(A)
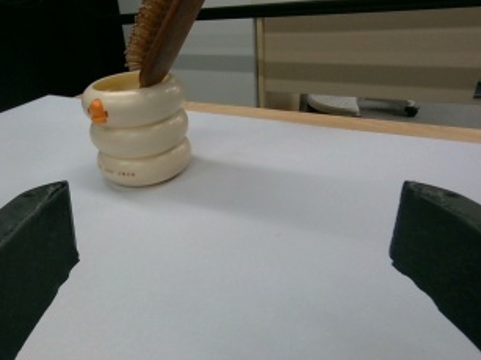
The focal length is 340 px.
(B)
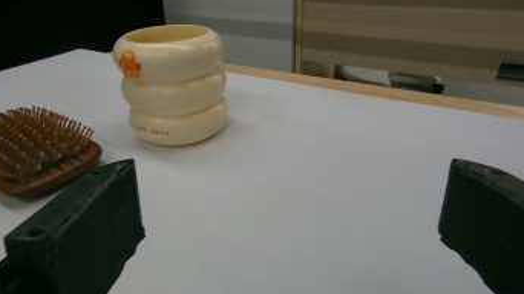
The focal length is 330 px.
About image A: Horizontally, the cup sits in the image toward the left.
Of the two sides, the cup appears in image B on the left.
